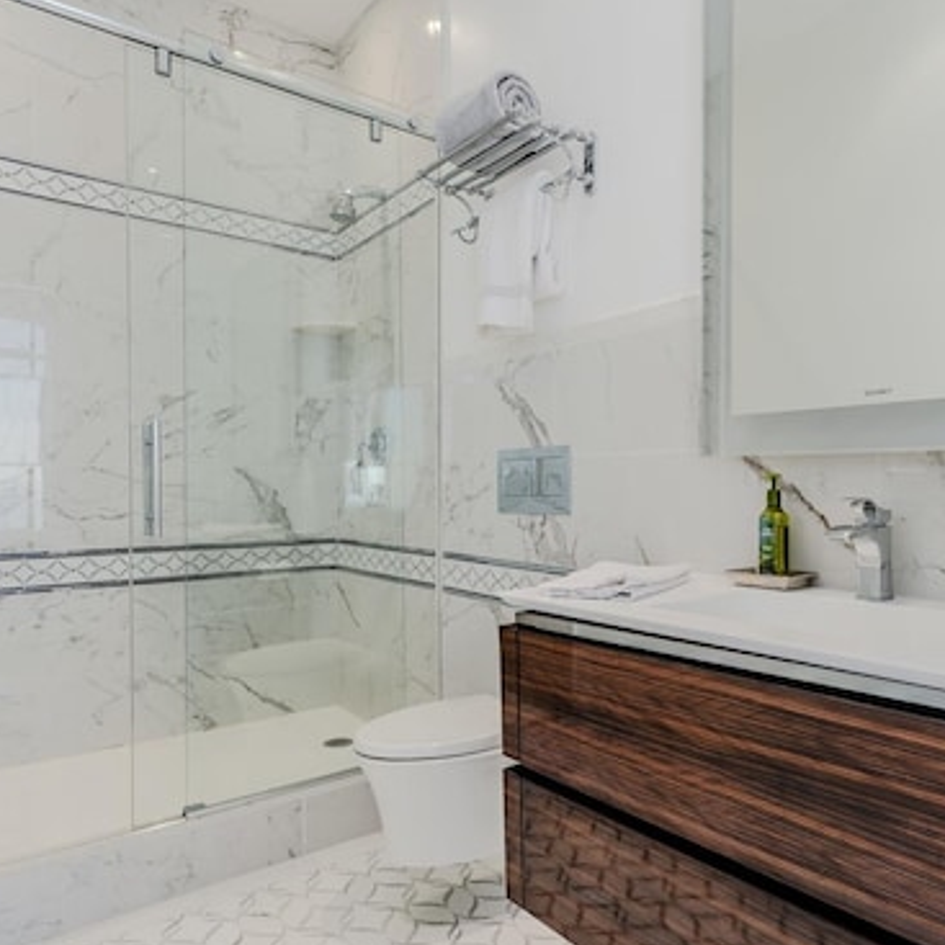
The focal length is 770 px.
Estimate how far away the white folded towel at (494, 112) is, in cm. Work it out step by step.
Opposite edges: (435, 133), (535, 93)
Physical span ≈ 26.9 cm
Span in the image = √((535 − 435)² + (133 − 93)²) = 108 px
Depth = focal length × physical span ÷ span in the image = 770 × 26.9 ÷ 108 = 191.8 cm
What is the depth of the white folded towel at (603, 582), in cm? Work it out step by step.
Opposite edges: (547, 581), (684, 581)
Physical span ≈ 25.4 cm
Span in the image = 684 − 547 = 137 px
Depth = focal length × physical span ÷ span in the image = 770 × 25.4 ÷ 137 = 142.8 cm
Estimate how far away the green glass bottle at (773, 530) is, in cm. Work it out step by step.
Opposite edges: (774, 473), (773, 575)
Physical span ≈ 19.0 cm
Span in the image = √((774 − 773)² + (575 − 473)²) = 102 px
Depth = focal length × physical span ÷ span in the image = 770 × 19.0 ÷ 102 = 143.4 cm
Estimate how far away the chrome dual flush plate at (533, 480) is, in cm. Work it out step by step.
Opposite edges: (496, 480), (571, 480)
Physical span ≈ 20.3 cm
Span in the image = 571 − 496 = 75 px
Depth = focal length × physical span ÷ span in the image = 770 × 20.3 ÷ 75 = 208.4 cm
